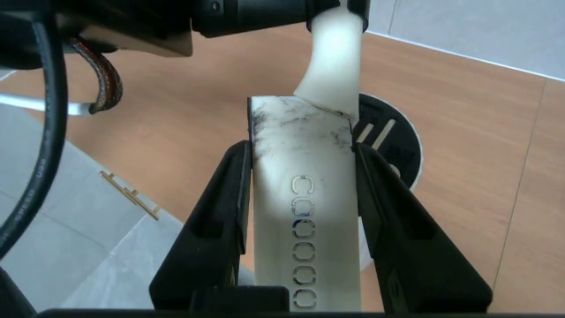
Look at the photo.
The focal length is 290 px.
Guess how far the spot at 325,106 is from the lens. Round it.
0.13 m
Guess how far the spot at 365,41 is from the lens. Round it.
0.66 m
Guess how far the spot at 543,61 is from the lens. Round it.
0.50 m
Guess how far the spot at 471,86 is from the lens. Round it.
0.56 m
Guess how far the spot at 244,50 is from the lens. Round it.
0.75 m
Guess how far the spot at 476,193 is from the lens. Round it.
0.44 m
